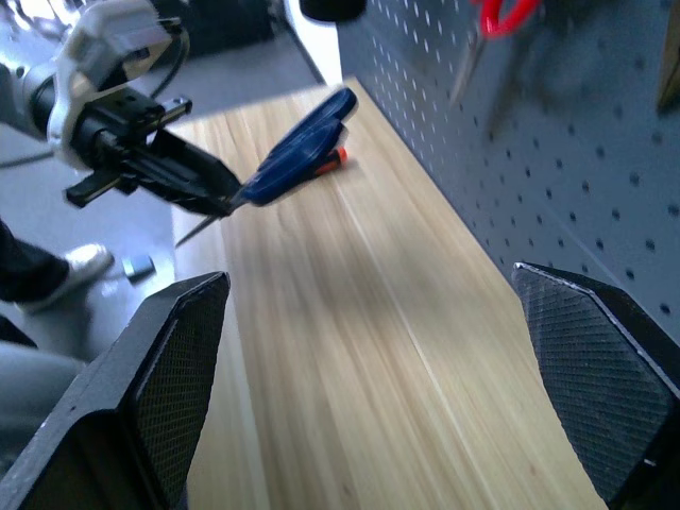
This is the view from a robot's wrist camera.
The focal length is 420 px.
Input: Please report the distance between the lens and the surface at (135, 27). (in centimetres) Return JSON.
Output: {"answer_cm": 23}
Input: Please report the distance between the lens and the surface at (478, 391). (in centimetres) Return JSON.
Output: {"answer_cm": 30}
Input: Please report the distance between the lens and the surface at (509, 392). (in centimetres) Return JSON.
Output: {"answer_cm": 30}
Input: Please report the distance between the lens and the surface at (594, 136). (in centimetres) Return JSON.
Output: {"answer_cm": 22}
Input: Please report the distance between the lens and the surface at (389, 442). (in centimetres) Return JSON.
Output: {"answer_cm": 29}
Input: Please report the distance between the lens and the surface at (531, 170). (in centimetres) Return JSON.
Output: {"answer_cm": 29}
